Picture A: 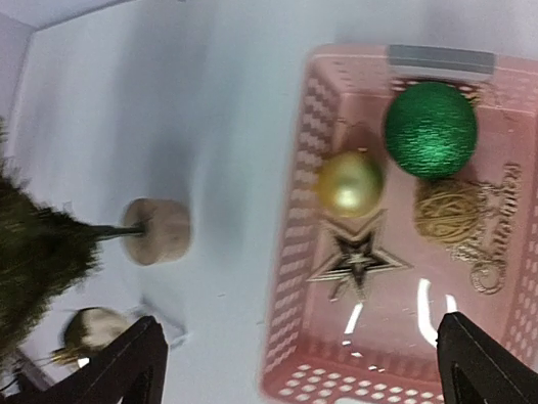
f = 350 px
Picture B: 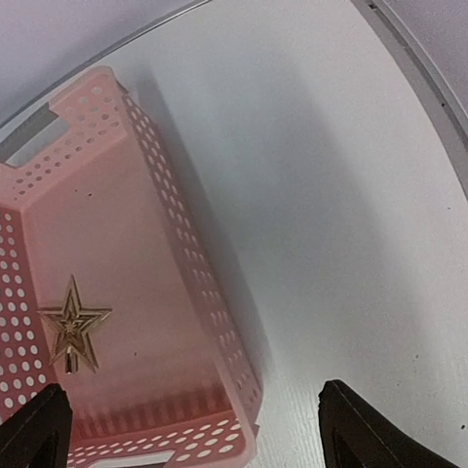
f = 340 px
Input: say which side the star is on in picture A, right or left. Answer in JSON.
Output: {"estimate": "right"}
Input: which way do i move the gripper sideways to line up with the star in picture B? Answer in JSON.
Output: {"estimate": "left"}
